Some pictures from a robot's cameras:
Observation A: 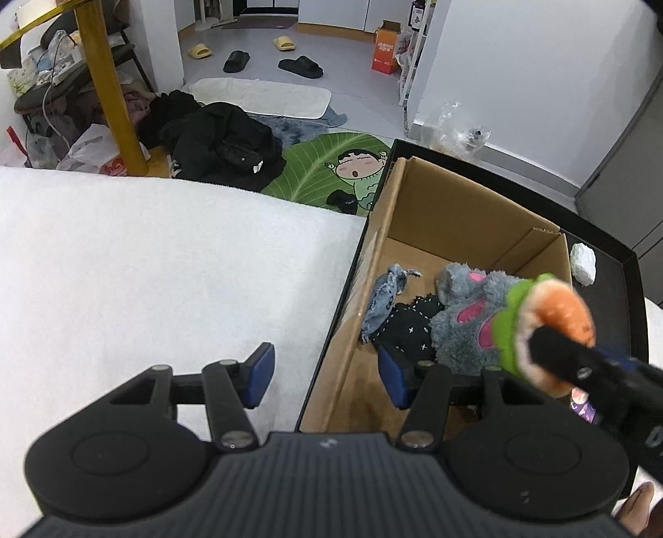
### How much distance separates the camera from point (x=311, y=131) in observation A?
1018 mm.

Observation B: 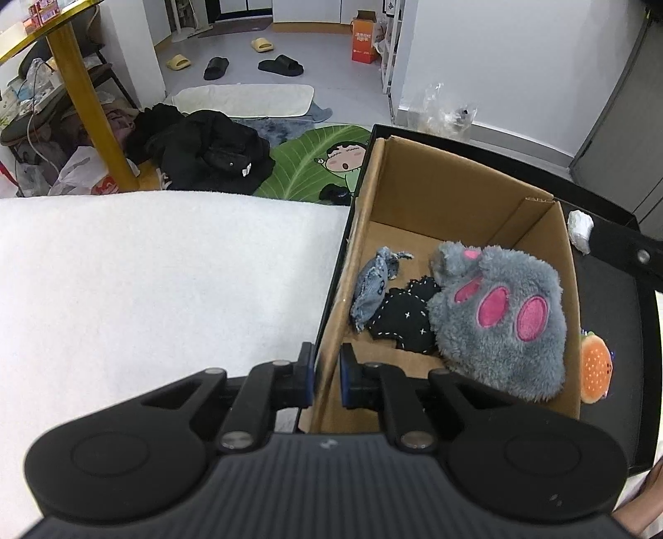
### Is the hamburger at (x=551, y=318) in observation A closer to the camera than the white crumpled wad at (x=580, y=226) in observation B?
Yes.

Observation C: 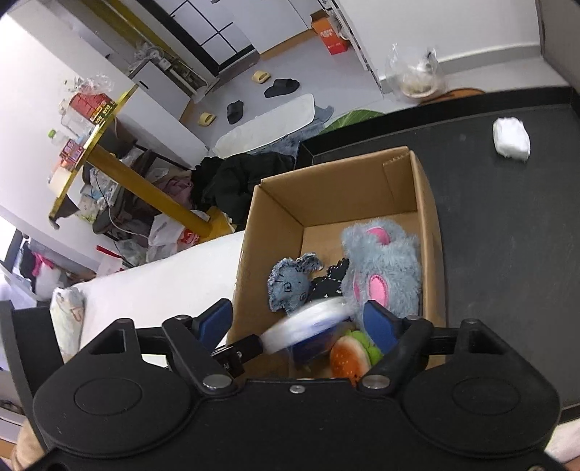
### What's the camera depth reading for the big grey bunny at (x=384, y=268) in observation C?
158 mm.

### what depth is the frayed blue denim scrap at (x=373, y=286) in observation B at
182 mm.

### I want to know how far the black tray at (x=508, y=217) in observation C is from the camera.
198 mm.

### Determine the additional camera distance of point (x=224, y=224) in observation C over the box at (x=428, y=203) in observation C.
916 mm.

